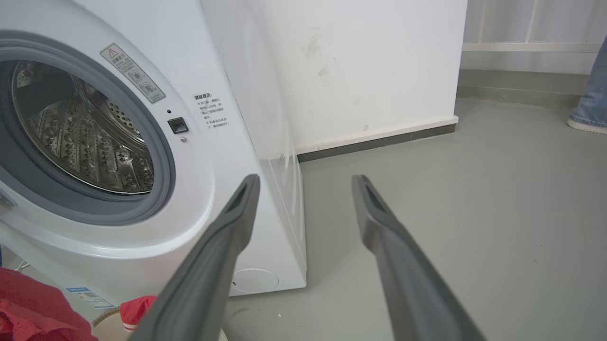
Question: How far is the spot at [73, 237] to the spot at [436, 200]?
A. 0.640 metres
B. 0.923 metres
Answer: B

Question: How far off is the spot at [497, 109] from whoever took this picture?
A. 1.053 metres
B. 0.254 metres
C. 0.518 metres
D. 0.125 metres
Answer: A

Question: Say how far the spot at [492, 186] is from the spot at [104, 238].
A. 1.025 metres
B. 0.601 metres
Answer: A

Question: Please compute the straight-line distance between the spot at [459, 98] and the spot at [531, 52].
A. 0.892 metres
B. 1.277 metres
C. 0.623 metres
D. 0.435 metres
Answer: D

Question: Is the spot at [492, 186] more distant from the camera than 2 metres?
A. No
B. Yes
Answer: A

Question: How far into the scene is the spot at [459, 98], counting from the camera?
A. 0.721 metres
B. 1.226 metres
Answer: B

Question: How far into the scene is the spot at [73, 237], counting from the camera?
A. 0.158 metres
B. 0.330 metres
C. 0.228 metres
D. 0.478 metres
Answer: D

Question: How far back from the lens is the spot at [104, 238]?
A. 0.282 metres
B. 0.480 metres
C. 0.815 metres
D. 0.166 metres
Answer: B

